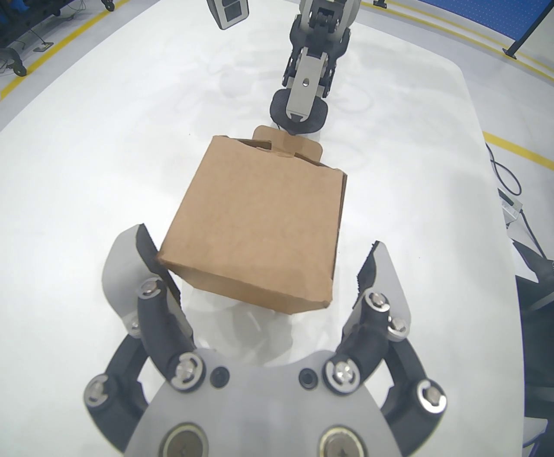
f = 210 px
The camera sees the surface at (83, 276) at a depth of 6.2 in.
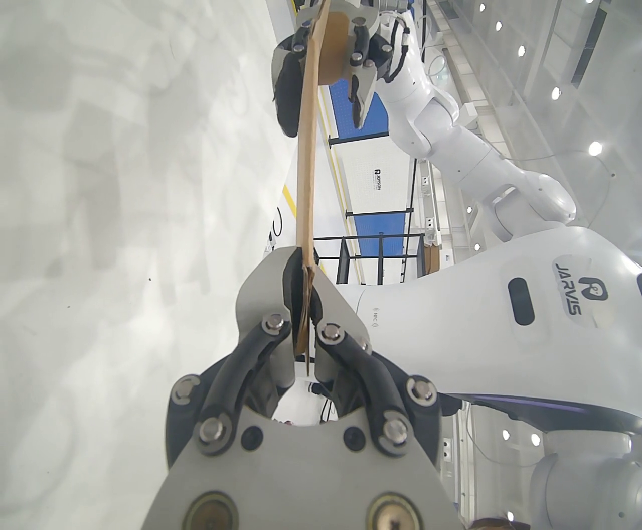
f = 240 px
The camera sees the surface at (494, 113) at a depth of 174.2 in.
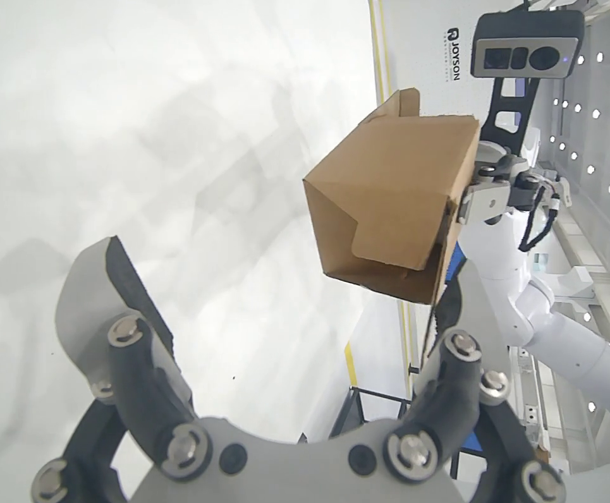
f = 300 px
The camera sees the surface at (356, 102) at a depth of 20.9 in.
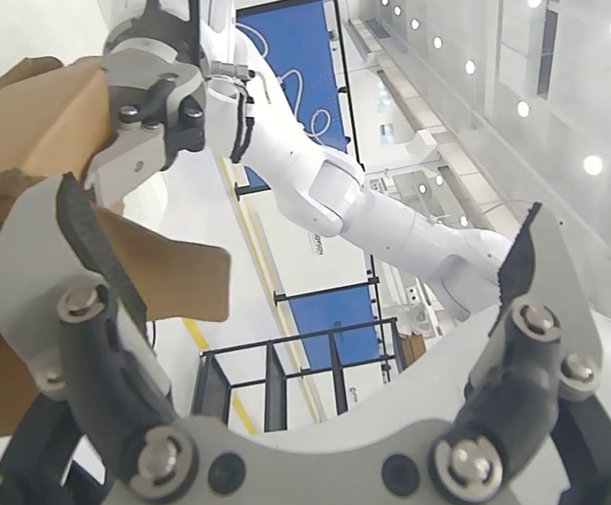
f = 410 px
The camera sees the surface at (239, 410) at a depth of 108.9 in.
